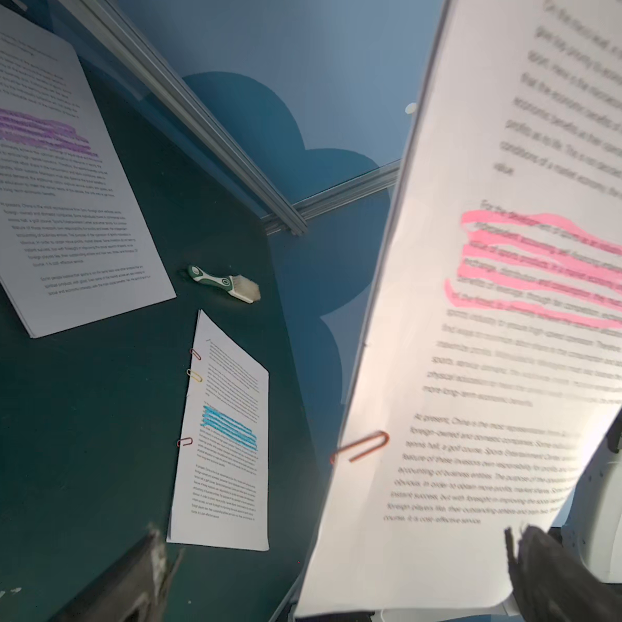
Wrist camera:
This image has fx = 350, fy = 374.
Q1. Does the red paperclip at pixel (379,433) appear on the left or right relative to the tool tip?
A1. right

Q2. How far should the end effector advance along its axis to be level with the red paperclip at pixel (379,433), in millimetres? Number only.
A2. 50

